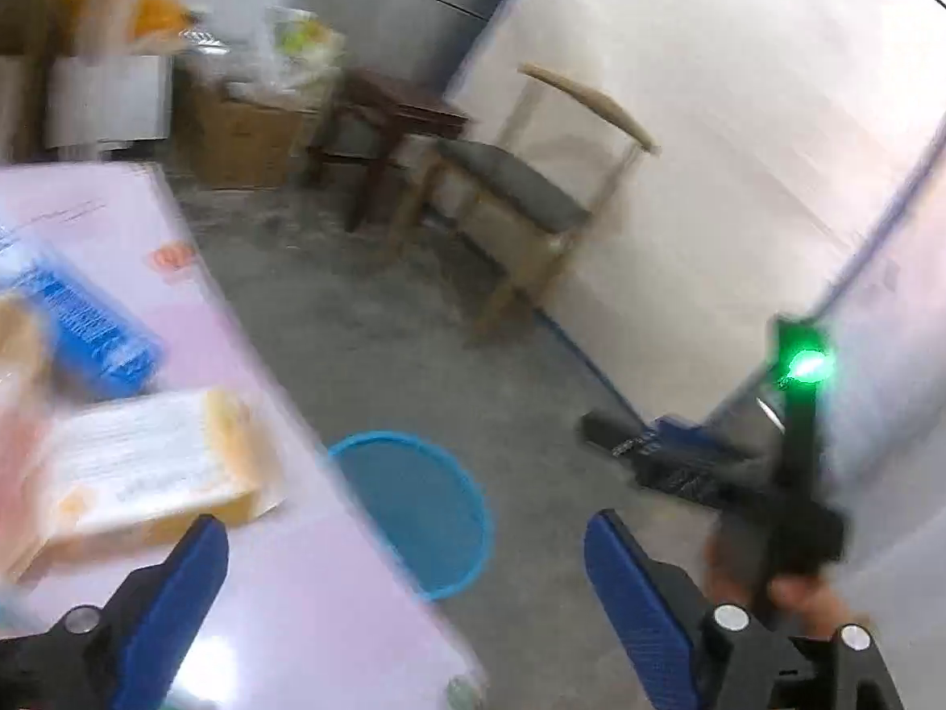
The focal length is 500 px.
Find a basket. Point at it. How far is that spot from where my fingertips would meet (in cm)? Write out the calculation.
Where the fingertips would meet: at (406, 518), depth ~ 13.1 cm
Basket: at (446, 521), depth ~ 73.2 cm
Ahead = object depth - fingertip depth = 73.2 - 13.1 = 60.1 cm
Right of the fingertips ~ 6.1 cm
Down from the fingertips ~ 16.5 cm
Distance = sqrt(ahead**2 + right**2 + down**2) = sqrt(60.1**2 + 6.1**2 + 16.5**2) = 62.6 cm
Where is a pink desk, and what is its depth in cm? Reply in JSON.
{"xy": [309, 682], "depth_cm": 21.4}
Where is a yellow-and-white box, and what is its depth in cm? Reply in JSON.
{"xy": [156, 472], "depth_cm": 22.2}
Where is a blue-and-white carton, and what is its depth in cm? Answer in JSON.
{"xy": [35, 279], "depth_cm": 22.0}
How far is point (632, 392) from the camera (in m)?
1.45
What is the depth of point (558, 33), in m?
1.32
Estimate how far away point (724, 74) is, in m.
1.00
